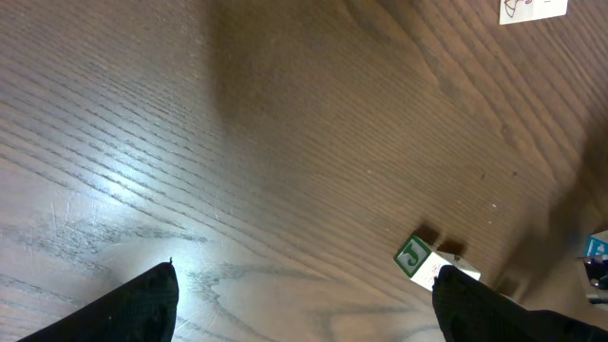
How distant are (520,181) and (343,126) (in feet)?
0.652

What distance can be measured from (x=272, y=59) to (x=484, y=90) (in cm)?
17.7

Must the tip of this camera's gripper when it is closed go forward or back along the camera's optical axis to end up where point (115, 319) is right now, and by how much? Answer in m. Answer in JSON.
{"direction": "back", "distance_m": 0.030}

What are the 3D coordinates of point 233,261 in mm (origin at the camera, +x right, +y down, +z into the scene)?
(-56, 68, 235)

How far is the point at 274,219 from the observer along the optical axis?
0.234 metres

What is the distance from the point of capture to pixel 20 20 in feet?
0.516

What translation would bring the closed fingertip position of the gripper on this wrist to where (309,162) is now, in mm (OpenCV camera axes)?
(3, -40, 132)

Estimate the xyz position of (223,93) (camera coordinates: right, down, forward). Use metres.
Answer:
(-0.052, -0.050, 0.196)

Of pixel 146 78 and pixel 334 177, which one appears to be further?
pixel 334 177

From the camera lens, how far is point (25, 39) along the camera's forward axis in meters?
0.160

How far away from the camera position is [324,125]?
0.222m

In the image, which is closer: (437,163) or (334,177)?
(334,177)

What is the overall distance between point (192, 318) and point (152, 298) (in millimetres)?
186

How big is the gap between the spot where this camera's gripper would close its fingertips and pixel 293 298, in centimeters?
18.3

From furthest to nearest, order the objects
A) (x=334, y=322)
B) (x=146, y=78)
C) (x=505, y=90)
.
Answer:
(x=334, y=322) > (x=505, y=90) > (x=146, y=78)

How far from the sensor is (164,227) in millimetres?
212

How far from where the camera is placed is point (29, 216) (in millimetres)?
186

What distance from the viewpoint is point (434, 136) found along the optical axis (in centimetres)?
25.2

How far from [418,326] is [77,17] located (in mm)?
377

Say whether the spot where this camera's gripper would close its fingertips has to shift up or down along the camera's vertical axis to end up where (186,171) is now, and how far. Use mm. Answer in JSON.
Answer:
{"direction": "up", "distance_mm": 34}

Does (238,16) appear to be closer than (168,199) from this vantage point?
Yes

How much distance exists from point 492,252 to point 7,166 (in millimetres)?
401

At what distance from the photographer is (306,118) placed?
21.7 cm

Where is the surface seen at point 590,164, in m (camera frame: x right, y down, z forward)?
(0.297, -0.008, 0.319)

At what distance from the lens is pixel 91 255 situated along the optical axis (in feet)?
0.668

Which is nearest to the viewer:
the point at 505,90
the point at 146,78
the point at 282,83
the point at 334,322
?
the point at 146,78

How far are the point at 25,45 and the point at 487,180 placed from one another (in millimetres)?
347
